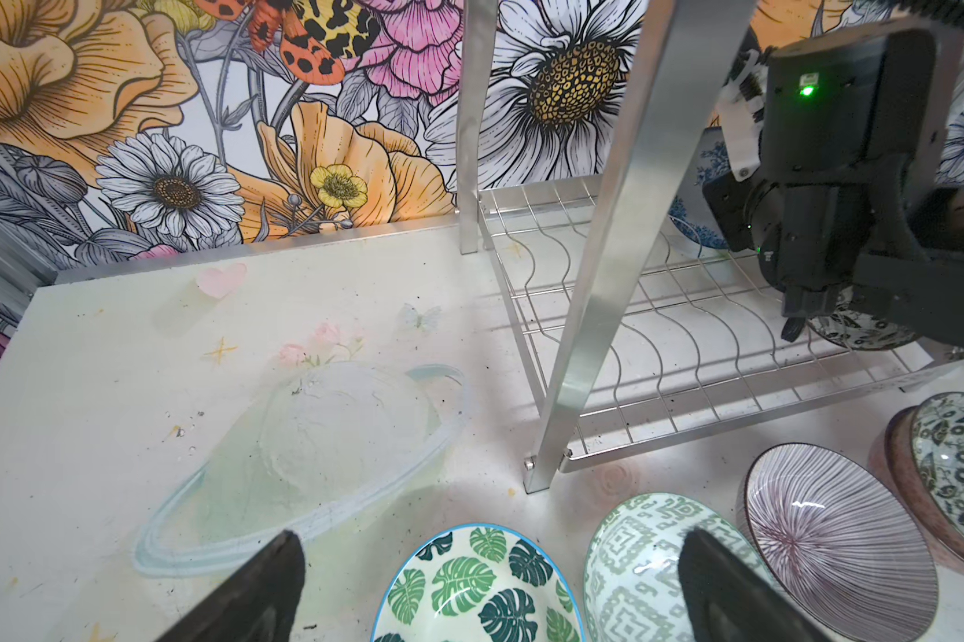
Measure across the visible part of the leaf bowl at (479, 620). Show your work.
True size ≈ 11.9 cm
Edges: (379, 609), (577, 609)
Apparent size = 577 - 379 = 198 px
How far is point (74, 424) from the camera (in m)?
0.339
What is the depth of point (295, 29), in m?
0.343
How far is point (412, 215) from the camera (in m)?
0.517
